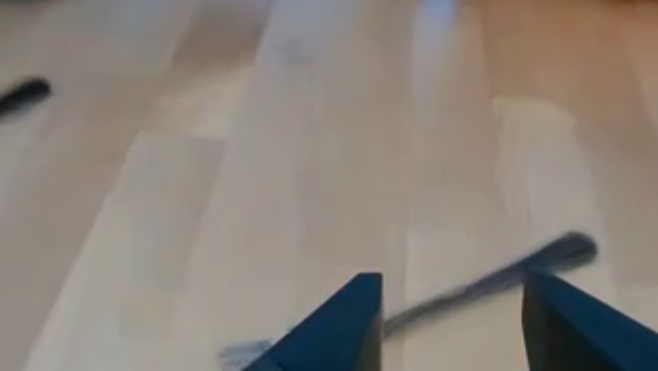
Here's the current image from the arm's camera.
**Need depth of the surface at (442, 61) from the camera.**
about 39.5 centimeters

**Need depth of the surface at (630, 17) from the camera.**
about 43.8 centimeters

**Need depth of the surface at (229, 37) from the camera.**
about 40.7 centimeters

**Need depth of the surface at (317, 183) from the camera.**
about 31.9 centimeters

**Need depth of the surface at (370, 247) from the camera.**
about 29.1 centimeters

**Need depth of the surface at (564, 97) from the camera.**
about 37.1 centimeters

